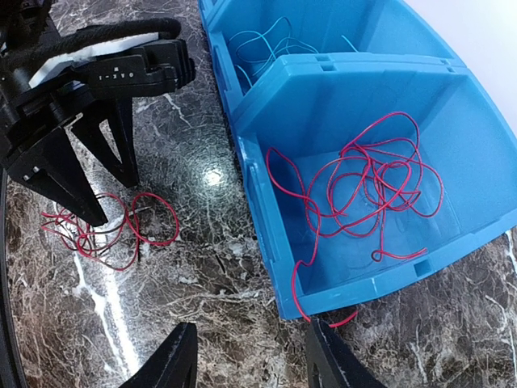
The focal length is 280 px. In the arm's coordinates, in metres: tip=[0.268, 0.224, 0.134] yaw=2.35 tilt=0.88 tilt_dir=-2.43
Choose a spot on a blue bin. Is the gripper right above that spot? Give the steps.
Blue bin: pixel (318, 103)
Where the gripper would land: (240, 324)
Gap right in the picture ≈ 0.055 m
Gap up in the picture ≈ 0.154 m
Picture right, in the arm's axes = (cos(yaw), sin(yaw)) = (cos(2.35), sin(2.35)) = (-0.703, 0.711)
Picture up, in the arm's axes = (-sin(yaw), cos(yaw)) = (-0.711, -0.703)
Move = gap right * picture right + gap up * picture up = 0.055 * (-0.703, 0.711) + 0.154 * (-0.711, -0.703) = (-0.148, -0.069) m
Goal = tip + move = (0.268, 0.224) + (-0.148, -0.069) = (0.120, 0.155) m
Distance to move = sqrt((-0.148)^2 + (-0.069)^2) = 0.163 m
Lined up (within 0.02 m)? 0.163 >= 0.02, so no
